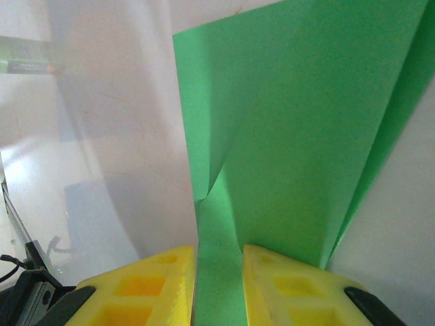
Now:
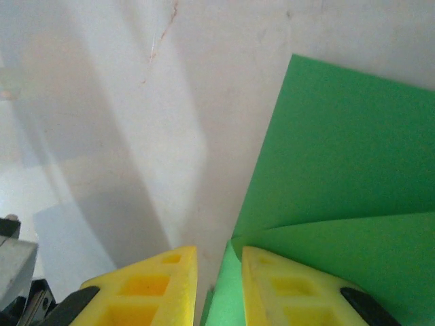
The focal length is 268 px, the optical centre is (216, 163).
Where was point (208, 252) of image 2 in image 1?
hidden
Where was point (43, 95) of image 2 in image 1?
[85, 71]
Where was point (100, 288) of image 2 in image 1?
on the gripper
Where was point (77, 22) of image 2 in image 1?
out of view
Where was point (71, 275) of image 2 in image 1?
[93, 250]
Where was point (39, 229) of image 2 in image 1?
[68, 202]
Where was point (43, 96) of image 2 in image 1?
[86, 72]
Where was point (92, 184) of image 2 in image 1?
[123, 164]
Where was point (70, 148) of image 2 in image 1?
[105, 126]
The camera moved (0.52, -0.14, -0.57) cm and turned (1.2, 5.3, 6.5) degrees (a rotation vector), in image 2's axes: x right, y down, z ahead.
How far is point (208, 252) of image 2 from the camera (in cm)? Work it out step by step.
Match in image 1: hidden, so can't triangulate
Depth by eye ~ 11.5 cm
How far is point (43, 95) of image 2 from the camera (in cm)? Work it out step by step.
Match in image 1: (85, 71)
Lens distortion: small
Without the rotation = (85, 71) rotated by (-1.2, -5.3, -6.5) degrees = (44, 90)
Parallax in y = 90 - 95 = -5 px, too small to triangulate
Depth by eye ~ 17.6 cm
